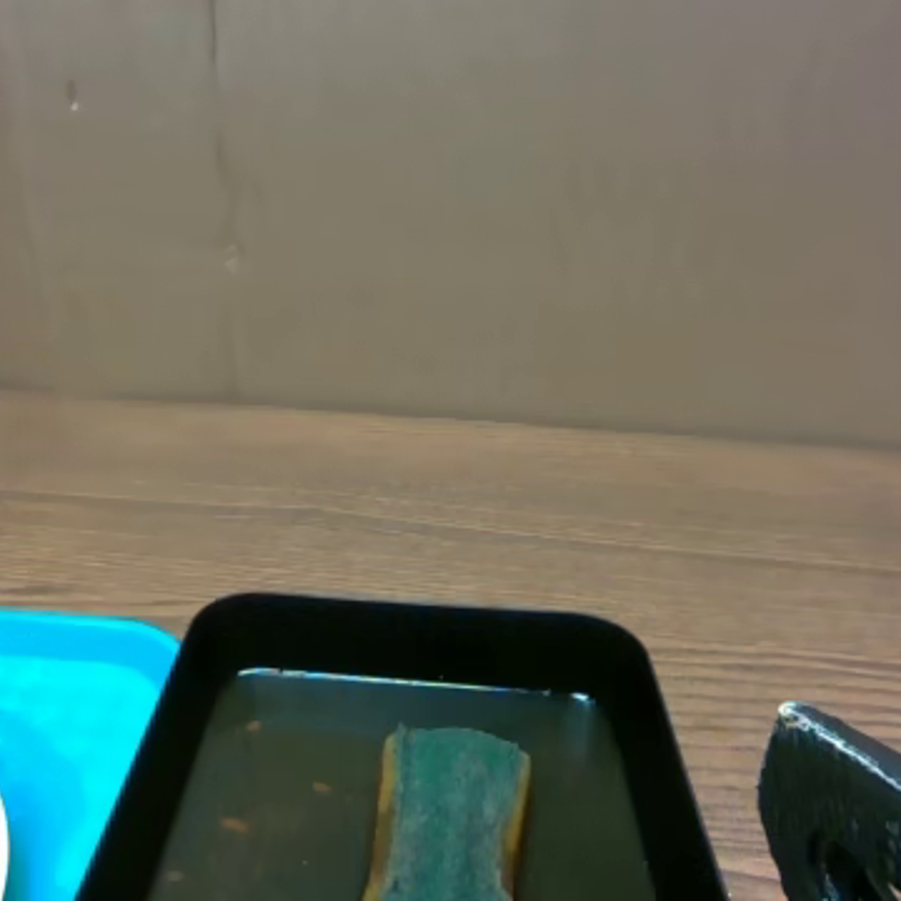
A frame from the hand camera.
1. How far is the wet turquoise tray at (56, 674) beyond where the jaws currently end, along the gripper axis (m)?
approximately 0.214 meters
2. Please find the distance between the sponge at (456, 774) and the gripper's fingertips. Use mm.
approximately 201 millimeters
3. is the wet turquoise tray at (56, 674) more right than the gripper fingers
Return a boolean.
false
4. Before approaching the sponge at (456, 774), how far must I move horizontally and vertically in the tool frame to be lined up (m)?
right: 0.029 meters, down: 0.146 meters
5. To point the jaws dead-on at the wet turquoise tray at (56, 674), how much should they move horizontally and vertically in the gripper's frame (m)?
left: 0.141 meters, down: 0.171 meters
